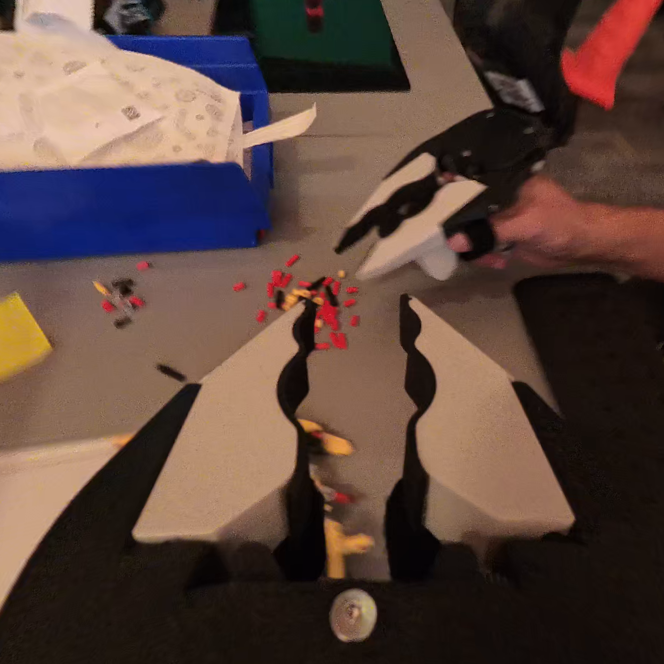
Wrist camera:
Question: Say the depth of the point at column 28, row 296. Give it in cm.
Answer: about 37.3cm

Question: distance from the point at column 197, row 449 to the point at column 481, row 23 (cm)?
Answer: about 25.5cm

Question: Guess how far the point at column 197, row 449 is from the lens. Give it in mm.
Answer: about 79mm

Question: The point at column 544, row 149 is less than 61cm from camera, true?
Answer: yes

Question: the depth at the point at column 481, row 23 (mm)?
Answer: about 212mm

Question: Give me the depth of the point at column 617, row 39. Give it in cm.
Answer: about 164.6cm

